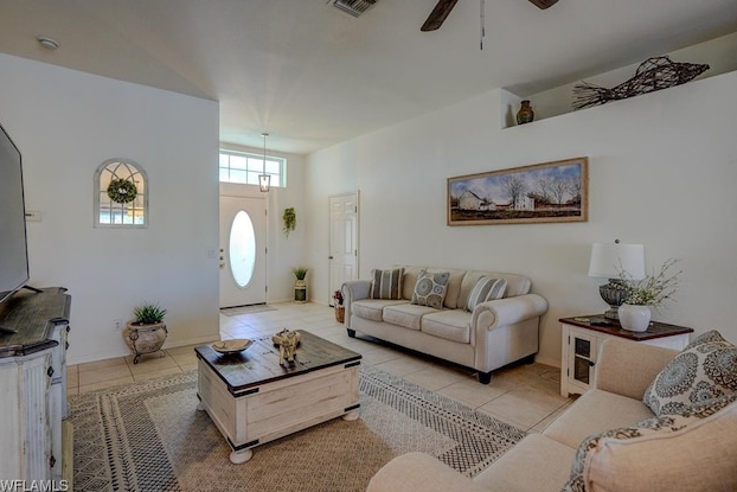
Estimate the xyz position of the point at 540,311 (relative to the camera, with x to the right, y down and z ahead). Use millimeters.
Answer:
(1657, 628, 3498)

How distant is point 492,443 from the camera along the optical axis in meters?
2.22

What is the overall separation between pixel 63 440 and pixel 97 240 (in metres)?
2.22

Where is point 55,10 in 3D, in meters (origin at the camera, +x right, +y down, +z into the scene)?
(-2.26, -1.70, 2.60)

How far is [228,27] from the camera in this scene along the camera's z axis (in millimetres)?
2748

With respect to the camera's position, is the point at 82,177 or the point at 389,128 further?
the point at 389,128

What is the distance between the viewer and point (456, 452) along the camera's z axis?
2.14 m

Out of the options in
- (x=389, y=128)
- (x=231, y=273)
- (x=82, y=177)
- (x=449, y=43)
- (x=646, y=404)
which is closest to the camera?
(x=646, y=404)

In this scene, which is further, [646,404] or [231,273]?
[231,273]

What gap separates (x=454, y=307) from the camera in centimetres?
397

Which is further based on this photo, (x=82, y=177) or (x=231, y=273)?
(x=231, y=273)

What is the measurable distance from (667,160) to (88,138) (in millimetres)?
5267

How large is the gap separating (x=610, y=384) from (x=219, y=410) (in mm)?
2247

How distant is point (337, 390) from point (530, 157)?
295cm

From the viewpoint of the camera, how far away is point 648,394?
164 cm

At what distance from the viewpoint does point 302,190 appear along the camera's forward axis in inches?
287

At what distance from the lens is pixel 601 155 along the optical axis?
3246mm

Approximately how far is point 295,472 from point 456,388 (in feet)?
5.18

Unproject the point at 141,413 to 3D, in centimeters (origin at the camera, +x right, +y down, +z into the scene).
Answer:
(-162, 119, 257)

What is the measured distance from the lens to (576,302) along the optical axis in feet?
11.2

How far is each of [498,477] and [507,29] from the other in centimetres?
295

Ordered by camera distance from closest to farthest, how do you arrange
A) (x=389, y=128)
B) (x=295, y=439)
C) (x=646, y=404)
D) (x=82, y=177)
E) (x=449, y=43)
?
(x=646, y=404), (x=295, y=439), (x=449, y=43), (x=82, y=177), (x=389, y=128)

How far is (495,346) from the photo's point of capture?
315 centimetres
